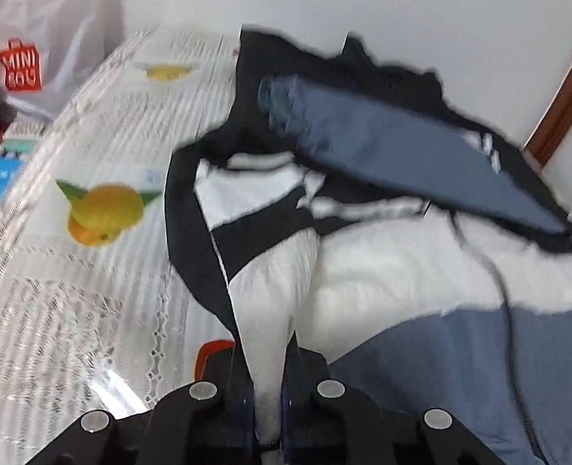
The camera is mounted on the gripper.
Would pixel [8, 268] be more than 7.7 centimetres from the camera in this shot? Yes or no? yes
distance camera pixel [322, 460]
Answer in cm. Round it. Maybe 7 centimetres.
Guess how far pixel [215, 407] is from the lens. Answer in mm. About 72 millimetres.
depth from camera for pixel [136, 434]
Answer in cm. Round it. I'd estimate 6 centimetres.
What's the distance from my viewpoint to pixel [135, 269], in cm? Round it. About 20 centimetres from the camera.
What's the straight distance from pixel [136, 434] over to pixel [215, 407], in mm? It comes to 20 millimetres.
